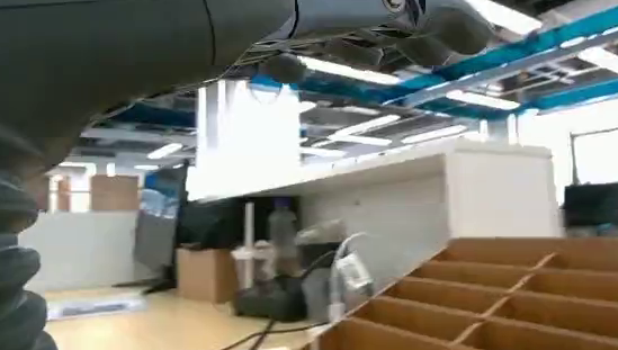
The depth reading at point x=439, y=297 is 31.7 cm.
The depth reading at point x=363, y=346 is 31.1 cm.
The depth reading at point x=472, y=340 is 24.9 cm.
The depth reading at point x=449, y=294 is 30.8 cm.
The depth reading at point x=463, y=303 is 29.8 cm.
